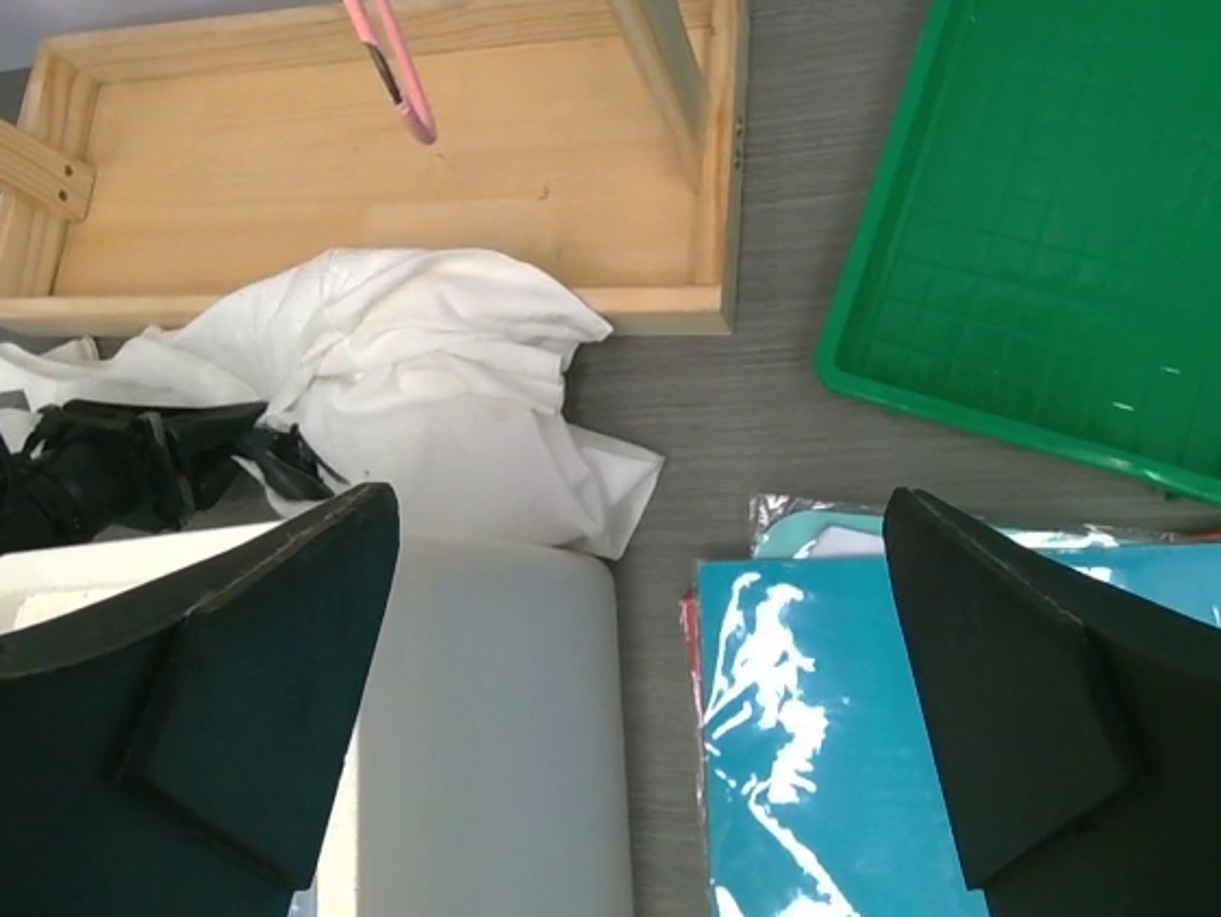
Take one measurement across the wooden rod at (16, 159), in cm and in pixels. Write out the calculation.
Actual size: about 4.7 cm
Opposite edges: (2, 189), (29, 134)
Size in the image = sqrt((29 - 2)^2 + (189 - 134)^2) = 61 px
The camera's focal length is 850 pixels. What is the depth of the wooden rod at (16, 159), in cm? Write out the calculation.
Depth = focal length * actual size / size in the image = 850 * 4.7 / 61 = 65.5 cm
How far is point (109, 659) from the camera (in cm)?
7.1
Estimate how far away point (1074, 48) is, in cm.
52.4
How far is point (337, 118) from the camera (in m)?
0.648
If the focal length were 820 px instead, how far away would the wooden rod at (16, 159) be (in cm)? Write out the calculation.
Depth = focal length * actual size / size in the image = 820 * 4.7 / 61 = 63.2 cm
